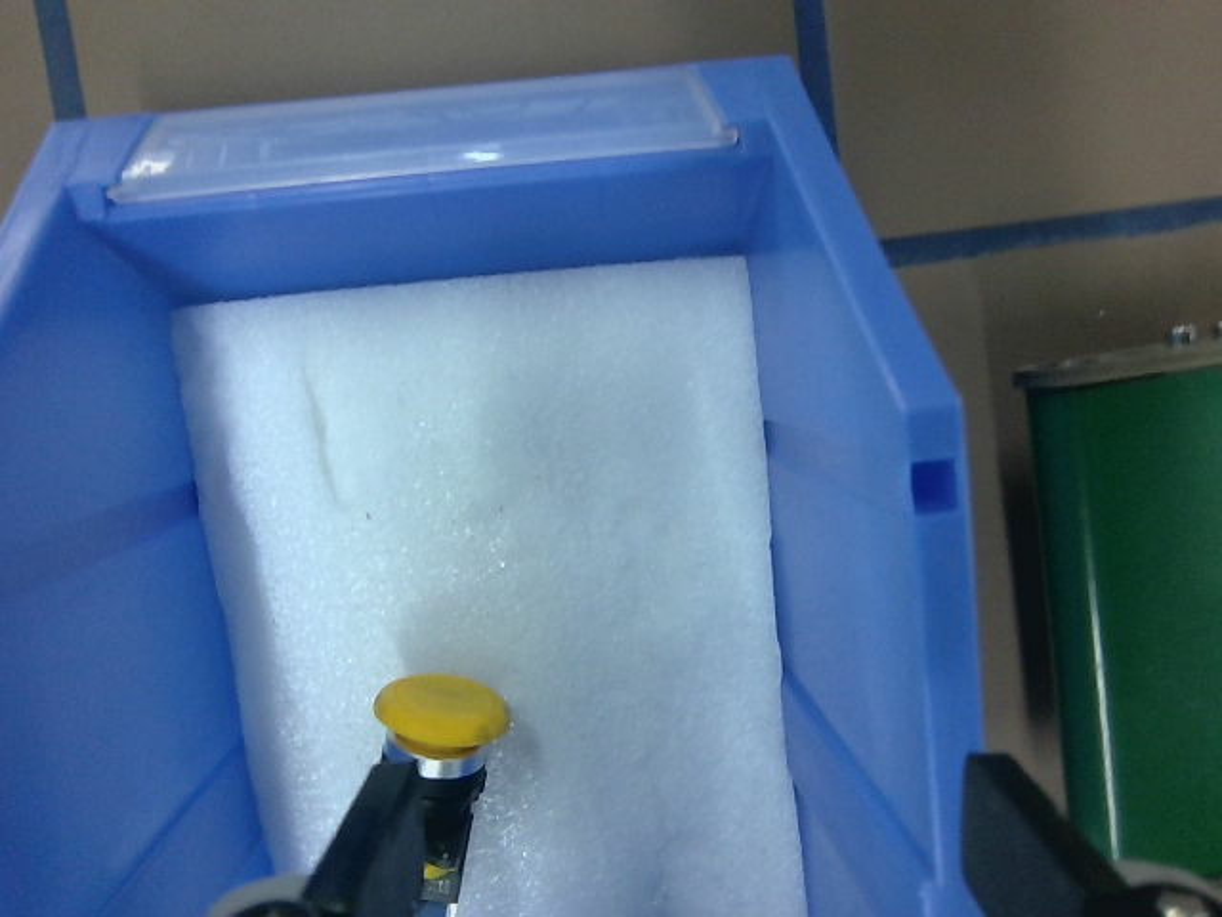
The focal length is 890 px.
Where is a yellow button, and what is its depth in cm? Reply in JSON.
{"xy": [440, 715], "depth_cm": 24.5}
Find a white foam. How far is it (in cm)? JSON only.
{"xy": [489, 478], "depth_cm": 26.8}
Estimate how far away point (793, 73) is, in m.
0.237
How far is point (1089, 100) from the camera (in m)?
0.297
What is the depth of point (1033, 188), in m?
0.299
